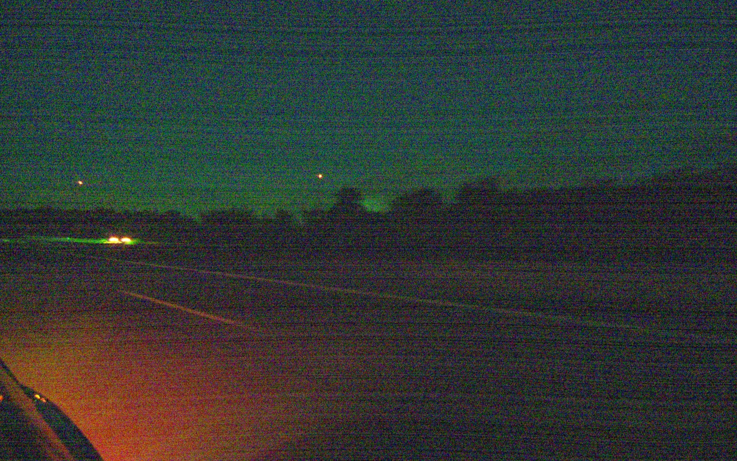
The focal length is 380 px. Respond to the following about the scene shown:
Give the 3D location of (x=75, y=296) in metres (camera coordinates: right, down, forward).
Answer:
(-7.42, 1.67, 9.89)

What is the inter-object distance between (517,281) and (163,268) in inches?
599

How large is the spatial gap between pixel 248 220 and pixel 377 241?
2614cm

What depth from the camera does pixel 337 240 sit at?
43018 mm

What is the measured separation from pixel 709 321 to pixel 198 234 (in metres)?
74.0

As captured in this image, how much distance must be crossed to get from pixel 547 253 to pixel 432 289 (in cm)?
2264

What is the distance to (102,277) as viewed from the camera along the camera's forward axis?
13.6 m

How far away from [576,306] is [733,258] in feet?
74.2

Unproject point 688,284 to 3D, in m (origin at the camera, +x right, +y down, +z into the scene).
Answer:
(5.94, 0.97, 6.99)

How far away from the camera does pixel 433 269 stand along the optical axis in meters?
10.6

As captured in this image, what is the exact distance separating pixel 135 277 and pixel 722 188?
7420 centimetres

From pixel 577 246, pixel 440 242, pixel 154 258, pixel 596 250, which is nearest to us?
pixel 154 258

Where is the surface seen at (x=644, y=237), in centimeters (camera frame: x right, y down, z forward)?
(1921, 53, 2608)

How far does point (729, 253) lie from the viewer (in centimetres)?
2249

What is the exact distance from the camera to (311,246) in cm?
4839

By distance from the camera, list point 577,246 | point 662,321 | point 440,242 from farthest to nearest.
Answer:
point 440,242
point 577,246
point 662,321

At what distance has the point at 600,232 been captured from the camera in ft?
91.4

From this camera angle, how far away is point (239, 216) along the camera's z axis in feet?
208

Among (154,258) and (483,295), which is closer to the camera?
(483,295)

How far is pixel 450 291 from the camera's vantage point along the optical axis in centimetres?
975

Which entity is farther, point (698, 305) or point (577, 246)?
point (577, 246)

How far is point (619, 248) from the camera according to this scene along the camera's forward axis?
2539cm
